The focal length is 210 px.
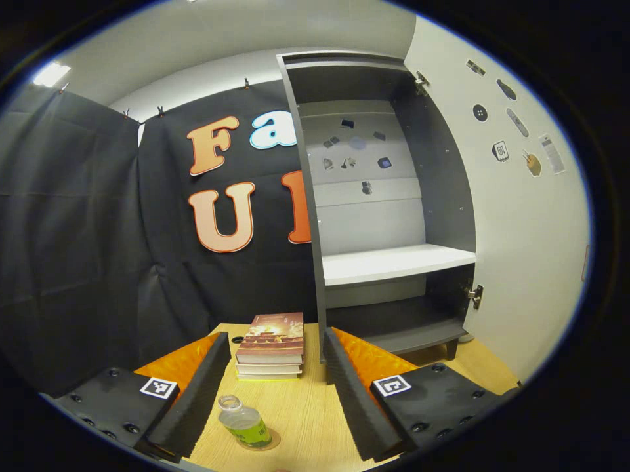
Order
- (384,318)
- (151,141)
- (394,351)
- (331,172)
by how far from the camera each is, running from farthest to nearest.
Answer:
(151,141) > (331,172) > (384,318) > (394,351)

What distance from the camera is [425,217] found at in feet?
1.98

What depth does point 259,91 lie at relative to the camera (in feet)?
2.63

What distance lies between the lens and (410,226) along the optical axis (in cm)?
61.9

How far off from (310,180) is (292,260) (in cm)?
48.7

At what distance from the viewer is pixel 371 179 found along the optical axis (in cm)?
62.2

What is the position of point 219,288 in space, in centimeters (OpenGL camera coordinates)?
(-40.9, -26.6, -81.7)

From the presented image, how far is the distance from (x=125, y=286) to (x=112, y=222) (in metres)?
0.31

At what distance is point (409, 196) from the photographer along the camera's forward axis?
2.018 feet

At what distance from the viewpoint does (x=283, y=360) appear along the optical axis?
43.7cm

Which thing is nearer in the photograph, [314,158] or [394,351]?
[394,351]

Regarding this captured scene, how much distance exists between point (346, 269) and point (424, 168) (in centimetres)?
43.8

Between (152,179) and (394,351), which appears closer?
(394,351)

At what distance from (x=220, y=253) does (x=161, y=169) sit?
57.9cm

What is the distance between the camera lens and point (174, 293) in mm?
779

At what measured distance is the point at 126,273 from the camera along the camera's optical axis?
585mm

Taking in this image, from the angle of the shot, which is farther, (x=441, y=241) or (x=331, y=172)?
(x=331, y=172)

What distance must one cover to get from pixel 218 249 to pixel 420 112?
93.5 cm

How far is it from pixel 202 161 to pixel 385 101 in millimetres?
832

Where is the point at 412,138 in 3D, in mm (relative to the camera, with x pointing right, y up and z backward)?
(336, 352, -562)

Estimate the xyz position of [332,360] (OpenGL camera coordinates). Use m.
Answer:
(0.016, -0.093, -0.116)

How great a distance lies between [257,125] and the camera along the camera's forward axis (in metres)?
0.79

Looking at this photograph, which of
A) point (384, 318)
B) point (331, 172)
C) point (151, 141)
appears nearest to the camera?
point (384, 318)
